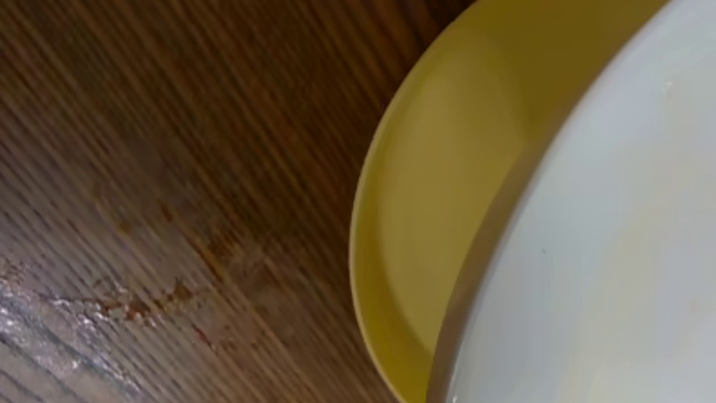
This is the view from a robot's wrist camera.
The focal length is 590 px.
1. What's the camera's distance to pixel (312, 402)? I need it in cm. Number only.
21
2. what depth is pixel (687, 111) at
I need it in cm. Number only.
9
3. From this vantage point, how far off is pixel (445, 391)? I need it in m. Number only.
0.09
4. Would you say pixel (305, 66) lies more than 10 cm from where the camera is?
Yep.
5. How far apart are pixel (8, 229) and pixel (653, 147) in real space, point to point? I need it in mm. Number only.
175
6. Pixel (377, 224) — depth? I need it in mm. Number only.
185
